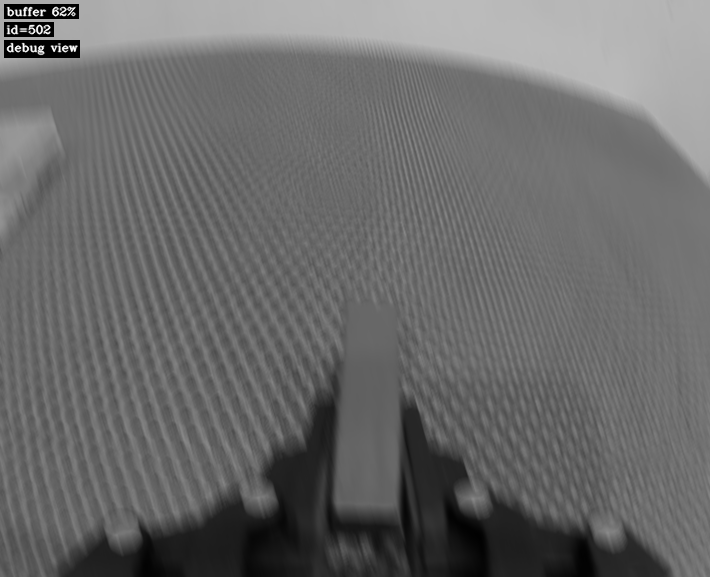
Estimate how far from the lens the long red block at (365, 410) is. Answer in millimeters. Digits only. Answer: 104
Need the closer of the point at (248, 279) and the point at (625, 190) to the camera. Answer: point at (248, 279)
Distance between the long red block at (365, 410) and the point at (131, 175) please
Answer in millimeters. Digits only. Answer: 189
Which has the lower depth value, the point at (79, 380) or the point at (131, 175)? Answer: point at (79, 380)
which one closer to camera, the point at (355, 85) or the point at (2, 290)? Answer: point at (2, 290)
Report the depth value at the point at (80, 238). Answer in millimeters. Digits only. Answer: 183
